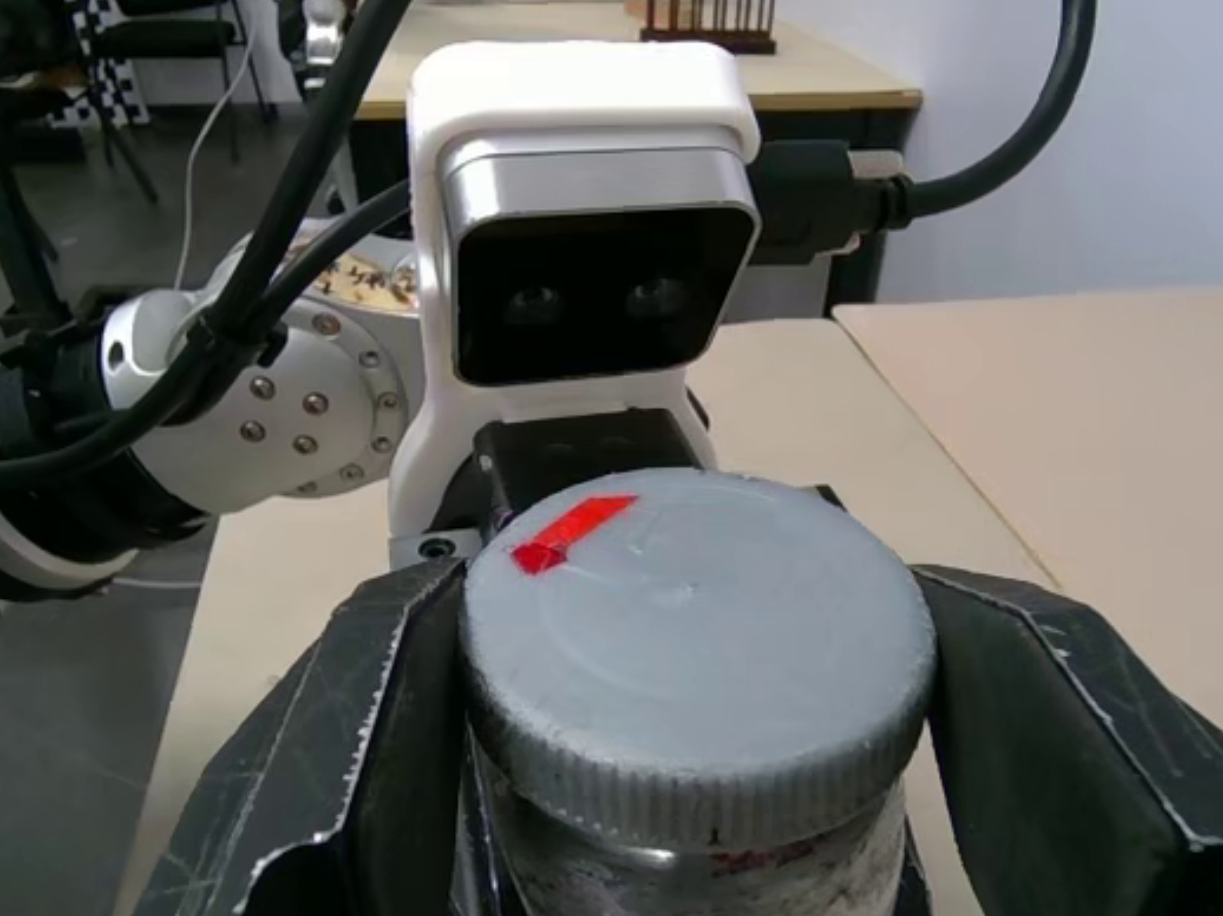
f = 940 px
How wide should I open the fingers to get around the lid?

Roughly 4.4 cm

